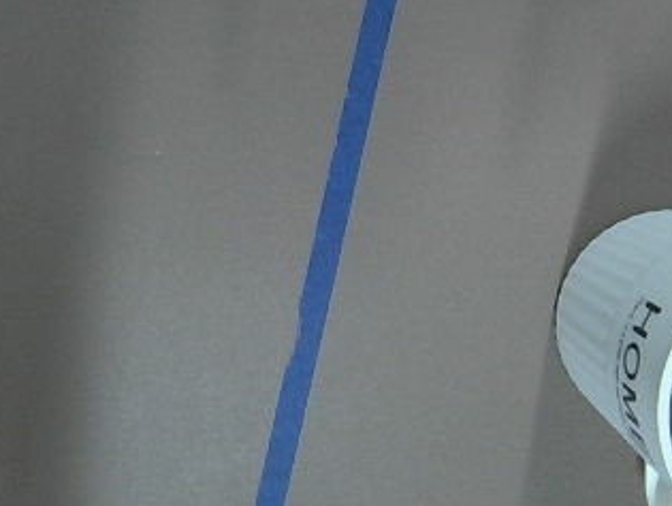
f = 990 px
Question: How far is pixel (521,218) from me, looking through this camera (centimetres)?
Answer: Around 34.3 centimetres.

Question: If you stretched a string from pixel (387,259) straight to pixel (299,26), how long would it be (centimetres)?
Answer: Around 8.5 centimetres.

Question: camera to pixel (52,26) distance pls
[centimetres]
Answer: Around 31.8 centimetres.

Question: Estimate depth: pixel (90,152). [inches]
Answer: Around 12.9 inches.

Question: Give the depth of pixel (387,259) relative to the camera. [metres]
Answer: Around 0.342 metres.

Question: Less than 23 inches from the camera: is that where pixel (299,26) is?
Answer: Yep.

